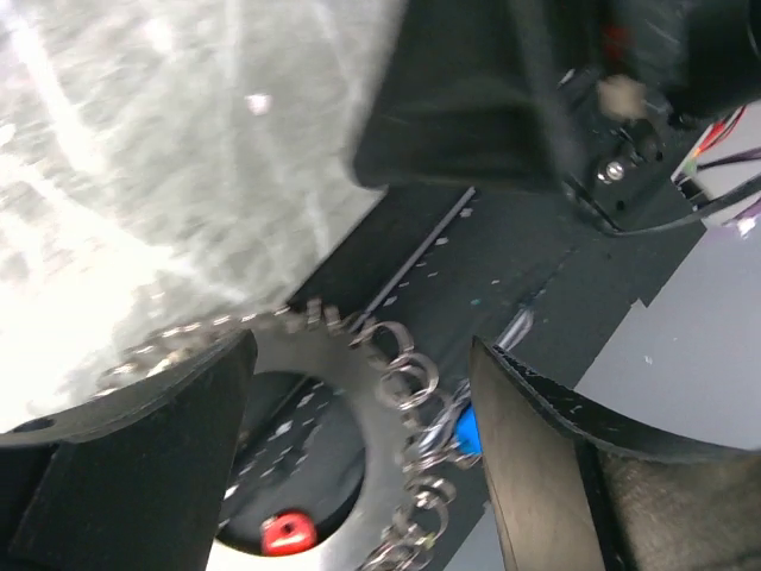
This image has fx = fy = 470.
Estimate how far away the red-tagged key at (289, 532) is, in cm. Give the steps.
Real size ≈ 2.6 cm
Endpoints: (261, 536), (316, 530)
Size in the image = sqrt((316 - 261)^2 + (536 - 530)^2) = 55 px
Distance from the camera = focal length * real size / size in the image = 470 * 2.6 / 55 = 22.2 cm
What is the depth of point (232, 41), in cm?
21.4
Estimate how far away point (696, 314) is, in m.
0.283
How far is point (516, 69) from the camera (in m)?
0.110
